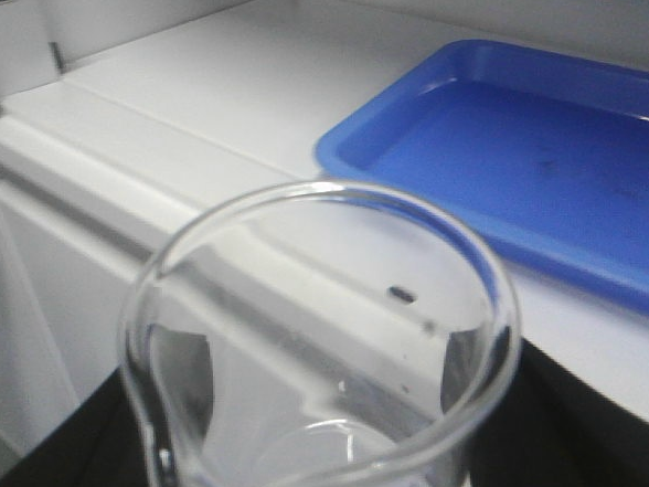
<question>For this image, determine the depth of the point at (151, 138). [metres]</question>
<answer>0.403 m</answer>
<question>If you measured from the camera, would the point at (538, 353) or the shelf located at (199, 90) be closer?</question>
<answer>the point at (538, 353)</answer>
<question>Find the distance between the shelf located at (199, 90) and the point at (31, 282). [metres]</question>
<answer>0.231 m</answer>
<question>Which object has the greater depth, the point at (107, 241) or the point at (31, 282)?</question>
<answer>the point at (31, 282)</answer>
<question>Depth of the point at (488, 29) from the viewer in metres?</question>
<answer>0.599 m</answer>
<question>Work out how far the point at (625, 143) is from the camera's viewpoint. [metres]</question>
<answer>0.407 m</answer>
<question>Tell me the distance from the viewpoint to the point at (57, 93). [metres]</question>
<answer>0.450 m</answer>
